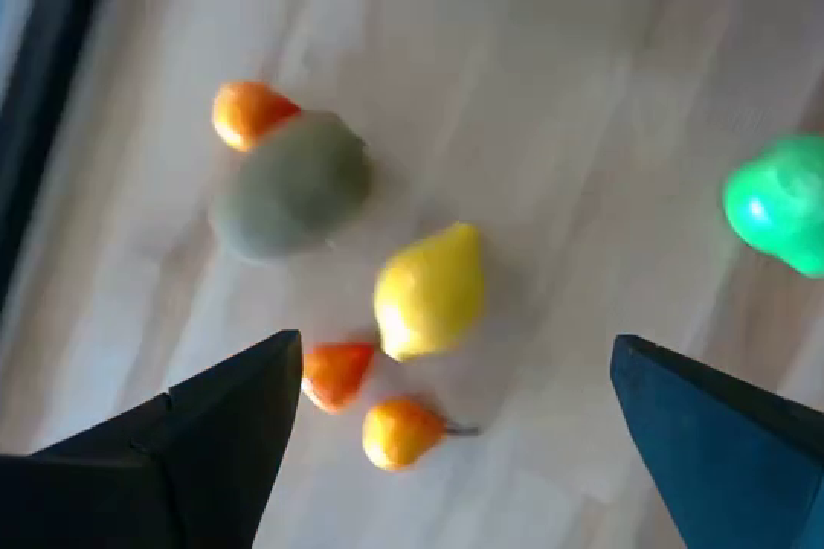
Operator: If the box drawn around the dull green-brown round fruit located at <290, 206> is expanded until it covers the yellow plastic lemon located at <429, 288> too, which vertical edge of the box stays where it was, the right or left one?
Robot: left
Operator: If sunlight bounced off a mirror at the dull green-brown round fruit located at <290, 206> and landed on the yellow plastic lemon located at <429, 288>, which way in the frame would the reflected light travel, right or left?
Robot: right
